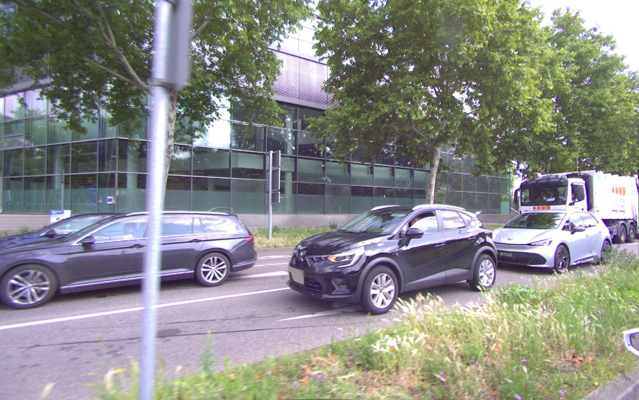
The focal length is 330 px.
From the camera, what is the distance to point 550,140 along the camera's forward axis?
26.0m

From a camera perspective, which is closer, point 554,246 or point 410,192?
point 410,192

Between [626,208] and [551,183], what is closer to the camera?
[551,183]

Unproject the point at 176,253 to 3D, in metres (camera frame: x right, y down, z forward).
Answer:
(-2.71, 0.92, 6.10)

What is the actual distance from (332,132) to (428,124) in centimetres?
1773

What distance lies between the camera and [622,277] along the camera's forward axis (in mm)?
5838

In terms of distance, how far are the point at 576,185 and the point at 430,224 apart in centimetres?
1445

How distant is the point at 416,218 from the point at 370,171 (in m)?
40.1

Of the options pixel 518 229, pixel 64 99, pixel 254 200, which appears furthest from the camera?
pixel 254 200

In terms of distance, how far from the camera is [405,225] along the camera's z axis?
220 centimetres

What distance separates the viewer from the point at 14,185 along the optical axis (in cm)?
2601

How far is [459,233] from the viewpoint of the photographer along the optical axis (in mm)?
5838

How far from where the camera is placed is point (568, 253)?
27.3 ft

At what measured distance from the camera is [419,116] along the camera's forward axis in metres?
2.08

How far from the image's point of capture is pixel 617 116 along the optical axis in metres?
22.7

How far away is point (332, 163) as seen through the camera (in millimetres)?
32312

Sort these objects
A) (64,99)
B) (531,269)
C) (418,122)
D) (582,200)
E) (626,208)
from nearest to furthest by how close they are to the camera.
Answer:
1. (418,122)
2. (531,269)
3. (64,99)
4. (582,200)
5. (626,208)

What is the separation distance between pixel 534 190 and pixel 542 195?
0.58 meters

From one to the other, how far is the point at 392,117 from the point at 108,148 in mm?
49873

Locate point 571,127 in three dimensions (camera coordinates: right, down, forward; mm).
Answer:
(19276, -5515, 25261)

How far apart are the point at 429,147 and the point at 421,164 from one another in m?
4.25

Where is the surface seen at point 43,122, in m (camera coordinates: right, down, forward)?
(-47.02, -12.89, 55.34)
